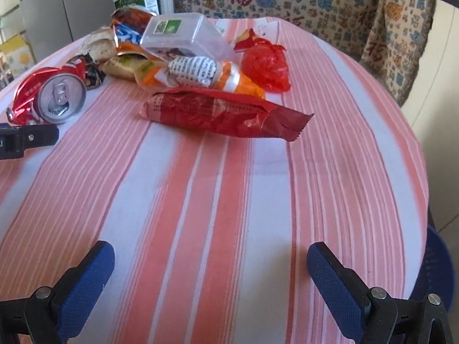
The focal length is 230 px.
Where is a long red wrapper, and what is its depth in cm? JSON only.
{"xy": [193, 108], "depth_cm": 15.3}
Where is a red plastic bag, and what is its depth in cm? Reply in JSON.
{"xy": [264, 64], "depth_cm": 20.3}
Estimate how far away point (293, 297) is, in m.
0.10
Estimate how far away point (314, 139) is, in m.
0.17
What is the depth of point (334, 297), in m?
0.08
